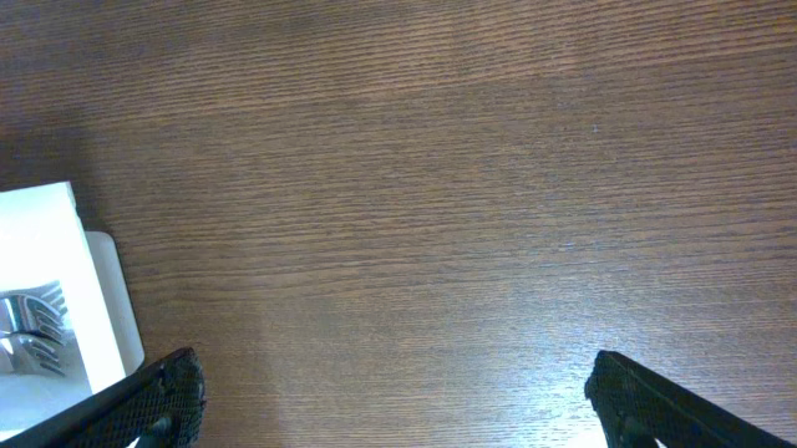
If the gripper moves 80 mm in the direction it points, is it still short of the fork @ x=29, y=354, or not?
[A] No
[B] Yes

B

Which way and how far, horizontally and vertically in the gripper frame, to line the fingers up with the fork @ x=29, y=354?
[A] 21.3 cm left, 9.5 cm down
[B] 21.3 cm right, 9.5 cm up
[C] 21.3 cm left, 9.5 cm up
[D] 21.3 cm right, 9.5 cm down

A

